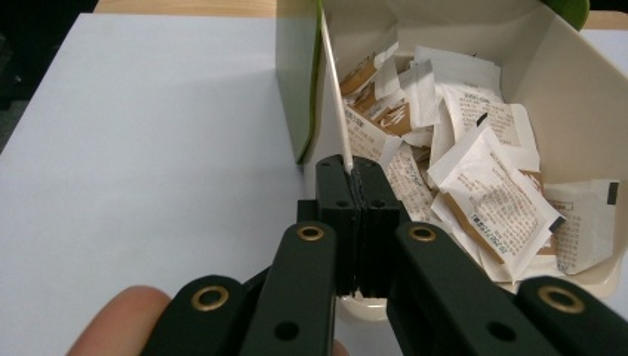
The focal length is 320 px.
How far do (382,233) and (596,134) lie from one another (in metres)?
0.158

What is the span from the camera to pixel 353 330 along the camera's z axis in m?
0.175

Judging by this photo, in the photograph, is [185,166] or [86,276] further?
[185,166]

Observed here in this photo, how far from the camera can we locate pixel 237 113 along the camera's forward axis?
263 millimetres

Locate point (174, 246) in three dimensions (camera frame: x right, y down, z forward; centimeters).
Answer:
(-8.4, 4.1, 19.1)

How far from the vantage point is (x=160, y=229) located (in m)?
0.197

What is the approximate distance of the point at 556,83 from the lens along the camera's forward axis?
0.608 feet

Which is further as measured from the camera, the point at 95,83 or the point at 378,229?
the point at 95,83

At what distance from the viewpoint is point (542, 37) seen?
0.632 ft

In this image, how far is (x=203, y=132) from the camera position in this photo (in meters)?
0.247

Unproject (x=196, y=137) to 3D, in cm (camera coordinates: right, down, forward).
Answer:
(-8.9, -3.1, 24.3)

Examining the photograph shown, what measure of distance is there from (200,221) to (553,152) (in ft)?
0.714

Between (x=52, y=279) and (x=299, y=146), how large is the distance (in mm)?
158

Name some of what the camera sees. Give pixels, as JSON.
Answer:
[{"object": "thin cream side wall", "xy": [335, 110]}, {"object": "green cover", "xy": [295, 82]}]

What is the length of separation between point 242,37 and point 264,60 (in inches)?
1.72

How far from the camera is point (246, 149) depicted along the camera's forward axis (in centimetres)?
24.2

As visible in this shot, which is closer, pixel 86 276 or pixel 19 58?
pixel 86 276

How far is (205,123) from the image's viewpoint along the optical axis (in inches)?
9.94
